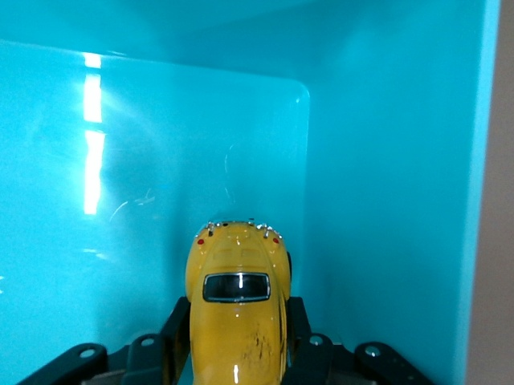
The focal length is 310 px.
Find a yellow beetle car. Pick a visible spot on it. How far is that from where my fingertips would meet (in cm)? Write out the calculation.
Where the fingertips would meet: pixel (239, 313), depth ≈ 16.4 cm
Yellow beetle car: pixel (238, 270), depth ≈ 13.2 cm
Forward = object depth - fingertip depth = 13.2 - 16.4 = -3.2 cm
Right of the fingertips ≈ 0.1 cm
Down from the fingertips ≈ -3.1 cm
Total distance = √(forward² + right² + down²) = √((-3.2)² + 0.1² + (-3.1)²) = 4.5 cm
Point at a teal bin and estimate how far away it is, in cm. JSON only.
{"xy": [325, 120], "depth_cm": 15.5}
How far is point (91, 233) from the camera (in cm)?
15.1
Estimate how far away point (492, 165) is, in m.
0.210
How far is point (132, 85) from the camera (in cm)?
14.8
